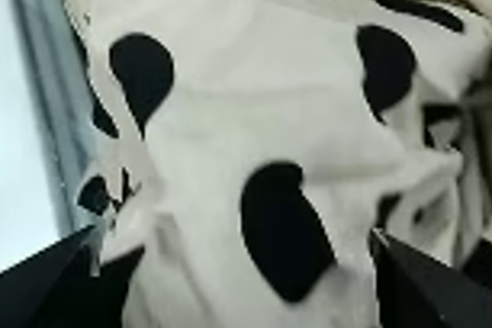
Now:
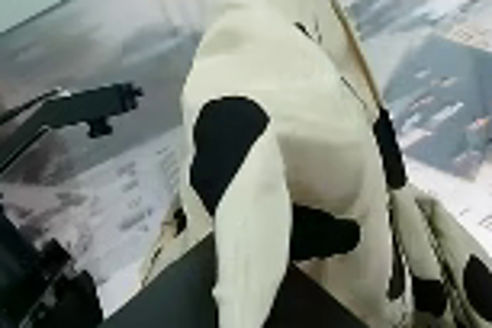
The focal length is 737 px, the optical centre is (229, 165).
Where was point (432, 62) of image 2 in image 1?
out of view
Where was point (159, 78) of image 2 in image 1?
out of view
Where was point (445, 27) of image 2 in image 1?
out of view
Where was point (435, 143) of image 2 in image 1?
out of view
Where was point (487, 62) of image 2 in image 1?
out of view
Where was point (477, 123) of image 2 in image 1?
out of view
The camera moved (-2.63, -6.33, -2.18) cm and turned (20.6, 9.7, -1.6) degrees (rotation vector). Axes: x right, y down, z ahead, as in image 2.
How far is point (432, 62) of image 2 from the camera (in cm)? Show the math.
In image 1: out of view, so can't triangulate
Depth by eye ~ 68.2 cm
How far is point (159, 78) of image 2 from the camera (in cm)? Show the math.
In image 1: out of view, so can't triangulate
Depth by eye ~ 83.2 cm
